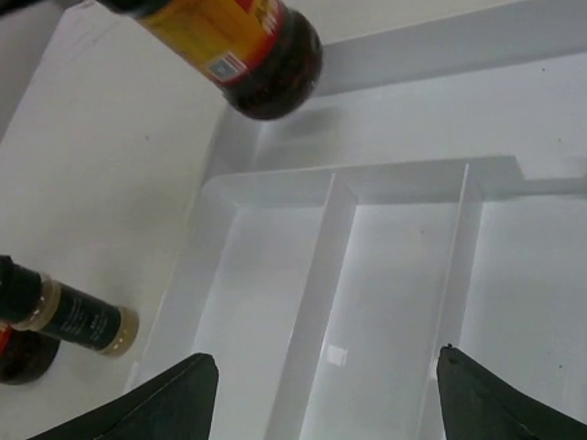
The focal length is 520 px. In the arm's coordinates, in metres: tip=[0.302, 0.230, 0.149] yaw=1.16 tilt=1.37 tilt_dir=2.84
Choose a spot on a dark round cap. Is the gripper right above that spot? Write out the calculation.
Dark round cap: pixel (4, 290)
Where the gripper would land: (456, 437)
Error right in the picture ≈ -0.235 m
Error up in the picture ≈ 0.095 m
Picture right, in the arm's axes = (cos(yaw), sin(yaw)) = (cos(1.16), sin(1.16)) = (0.399, 0.917)
Picture up, in the arm's axes = (-sin(yaw), cos(yaw)) = (-0.917, 0.399)
Move = error right × picture right + error up × picture up = -0.235 × (0.399, 0.917) + 0.095 × (-0.917, 0.399) = (-0.181, -0.178) m
New position = tip + move = (0.302, 0.230) + (-0.181, -0.178) = (0.121, 0.052) m
Distance to move = √((-0.181)² + (-0.178)²) = 0.254 m
Lined up (within 0.02 m)? 0.254 ≥ 0.02, so no
